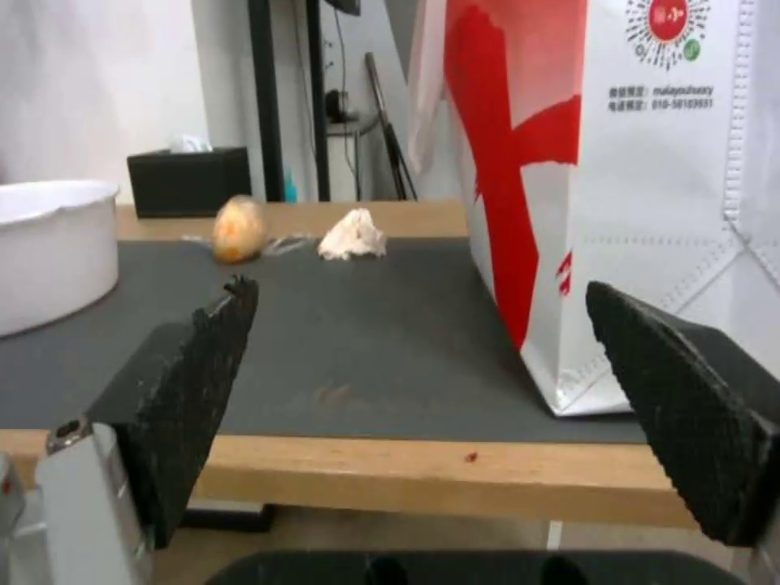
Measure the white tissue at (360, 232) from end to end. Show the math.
Actual span ≈ 8.5 cm
Edge pixels: (325, 236), (381, 231)
Span in pixels = √((381 − 325)² + (236 − 231)²) = 56 px
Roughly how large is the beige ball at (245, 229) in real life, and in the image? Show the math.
Actual span ≈ 7.3 cm
Edge pixels: (213, 229), (266, 229)
Span in pixels = 266 − 213 = 53 px
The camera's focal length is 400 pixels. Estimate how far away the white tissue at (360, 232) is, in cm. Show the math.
Distance = focal length × actual span / span in pixels = 400 × 8.5 / 56 = 60.7 cm
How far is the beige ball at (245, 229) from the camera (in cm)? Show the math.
Distance = focal length × actual span / span in pixels = 400 × 7.3 / 53 = 55.1 cm
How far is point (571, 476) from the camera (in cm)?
25.8
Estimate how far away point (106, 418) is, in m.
0.071
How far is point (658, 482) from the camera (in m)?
0.251
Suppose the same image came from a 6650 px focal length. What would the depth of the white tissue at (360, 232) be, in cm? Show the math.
Distance = focal length × actual span / span in pixels = 6650 × 8.5 / 56 = 1009.4 cm
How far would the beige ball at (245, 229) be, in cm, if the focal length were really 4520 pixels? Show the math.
Distance = focal length × actual span / span in pixels = 4520 × 7.3 / 53 = 622.6 cm
